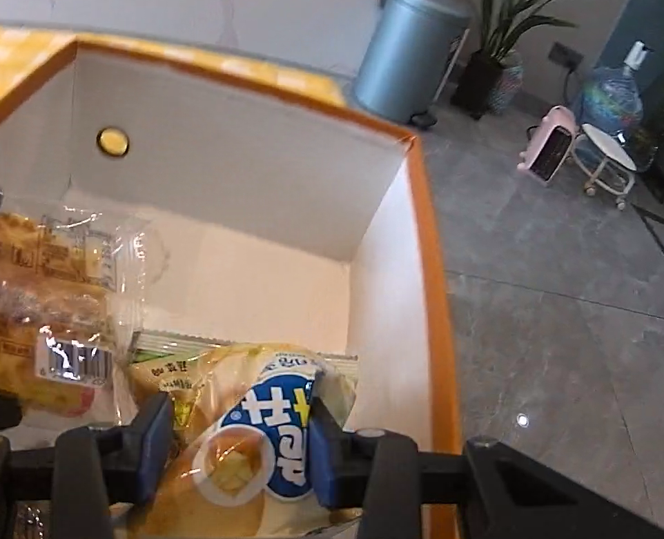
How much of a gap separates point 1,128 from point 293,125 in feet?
0.514

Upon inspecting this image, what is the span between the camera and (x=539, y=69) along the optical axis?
193.2 cm

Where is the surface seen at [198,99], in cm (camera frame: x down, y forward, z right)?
(-9.6, 27.4, -7.3)

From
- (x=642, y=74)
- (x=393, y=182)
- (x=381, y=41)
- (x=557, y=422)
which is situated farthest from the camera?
(x=642, y=74)

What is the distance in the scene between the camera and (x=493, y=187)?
1.464 metres

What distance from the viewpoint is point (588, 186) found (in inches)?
67.15

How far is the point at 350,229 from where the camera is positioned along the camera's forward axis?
1.100 ft

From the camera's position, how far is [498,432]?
856 millimetres

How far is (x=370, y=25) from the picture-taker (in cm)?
148.7

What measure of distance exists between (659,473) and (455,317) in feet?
2.099

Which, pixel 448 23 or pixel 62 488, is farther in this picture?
pixel 448 23

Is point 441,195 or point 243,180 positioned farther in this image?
point 441,195

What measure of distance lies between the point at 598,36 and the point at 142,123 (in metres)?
2.183

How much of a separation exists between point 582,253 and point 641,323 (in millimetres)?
273

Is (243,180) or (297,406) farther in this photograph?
(243,180)

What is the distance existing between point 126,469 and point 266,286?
0.781 feet

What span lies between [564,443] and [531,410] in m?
0.099

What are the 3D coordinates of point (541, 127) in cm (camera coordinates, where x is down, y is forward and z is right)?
(-46.5, 157.7, 70.8)

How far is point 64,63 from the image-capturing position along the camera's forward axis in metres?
0.244

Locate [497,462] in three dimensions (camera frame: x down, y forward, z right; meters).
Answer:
(0.033, 0.084, 0.030)

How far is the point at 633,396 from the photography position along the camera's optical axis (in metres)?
1.078

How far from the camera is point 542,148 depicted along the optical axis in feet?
5.029

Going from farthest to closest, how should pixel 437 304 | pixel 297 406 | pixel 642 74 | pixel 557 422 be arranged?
pixel 642 74, pixel 557 422, pixel 437 304, pixel 297 406
